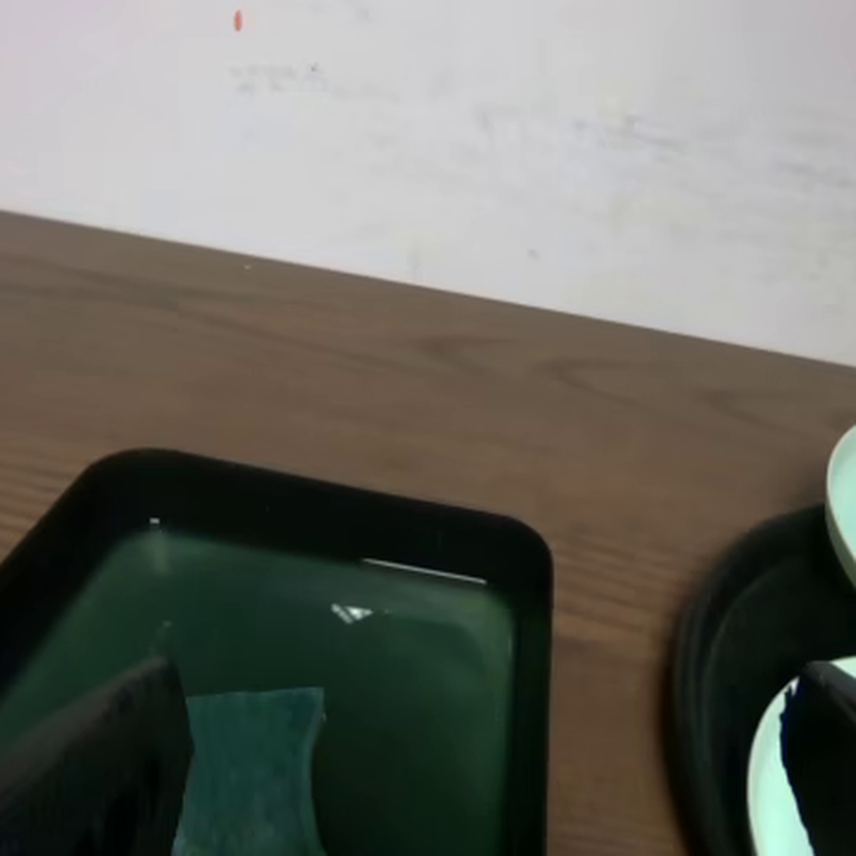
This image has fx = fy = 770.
Q1. Forward gap along the gripper's pointing direction between gripper tips and the small tray at pixel [776, 617]? Report lengths in centimetres.
A1. ~20.9 cm

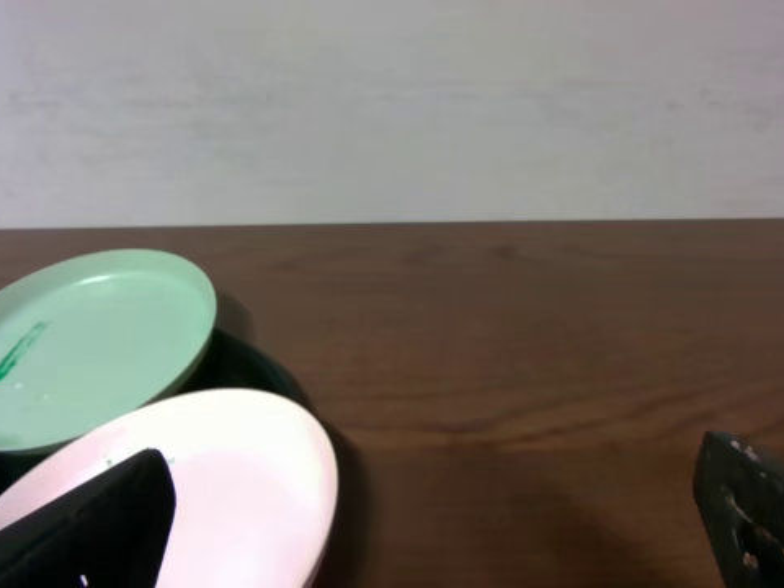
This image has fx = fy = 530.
Q2. Forward gap along the gripper's pointing direction between gripper tips and the pale mint plate at pixel [84, 342]? Report lengths in centimetres.
A2. ~25.9 cm

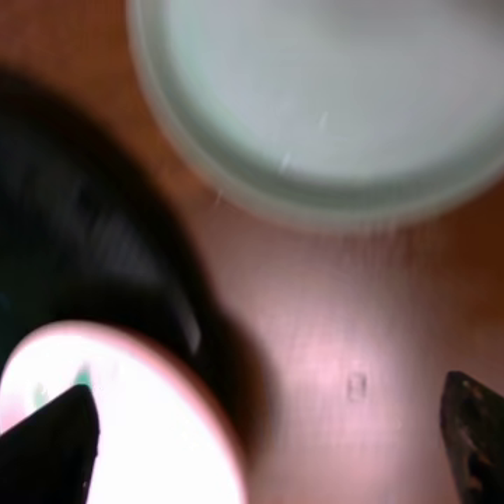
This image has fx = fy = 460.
Q3. Forward gap along the gripper's pointing direction between gripper tips and the white plate at pixel [354, 109]? Report lengths in centimetres.
A3. ~14.5 cm

